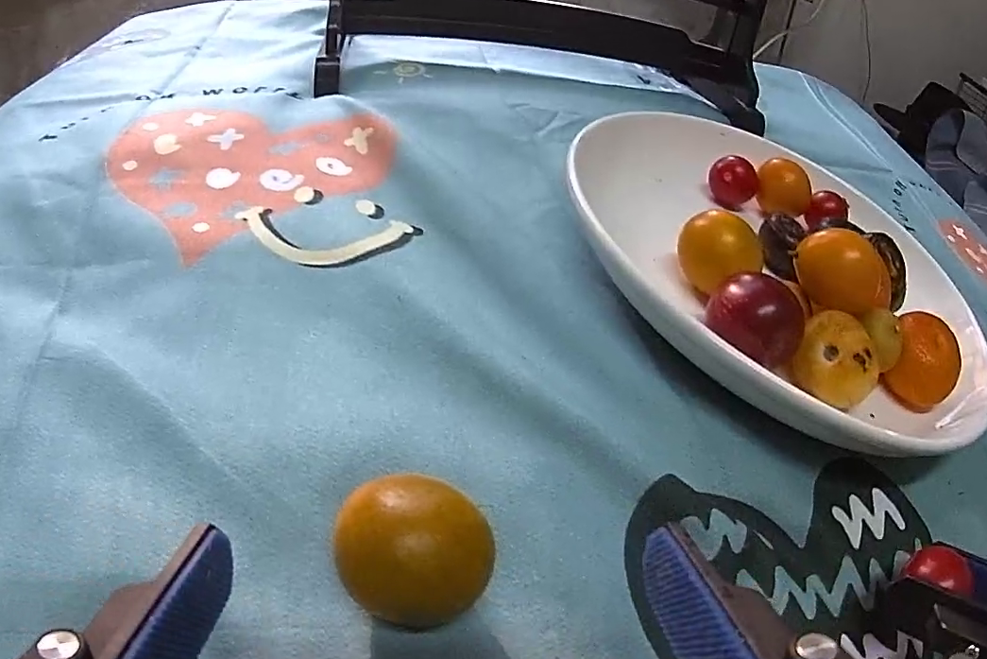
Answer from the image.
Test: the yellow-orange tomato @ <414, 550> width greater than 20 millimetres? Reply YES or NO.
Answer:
YES
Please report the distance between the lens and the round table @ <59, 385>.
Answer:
173 millimetres
